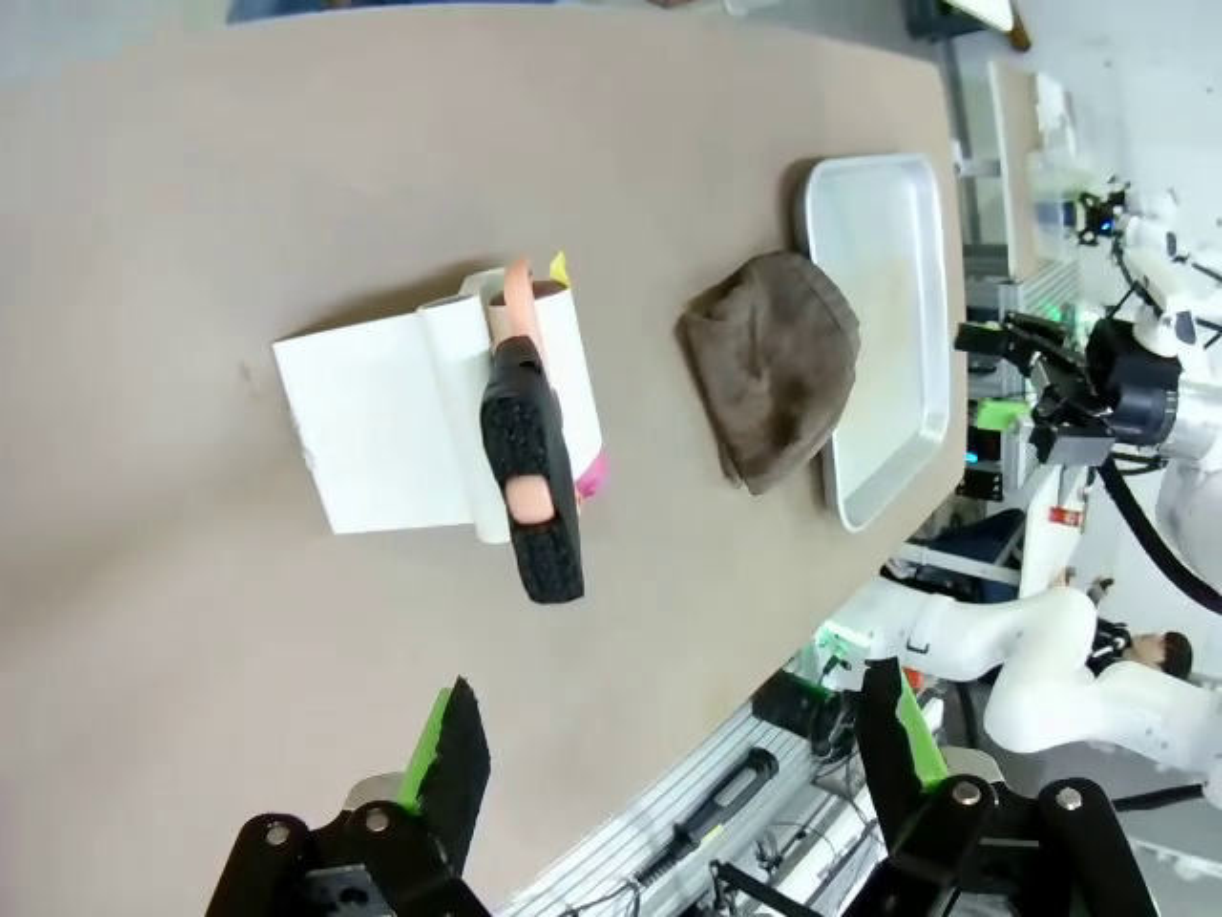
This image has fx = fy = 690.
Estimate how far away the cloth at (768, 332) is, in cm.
54.9
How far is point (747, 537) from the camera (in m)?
0.58
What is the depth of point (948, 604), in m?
0.88
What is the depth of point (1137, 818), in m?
2.29
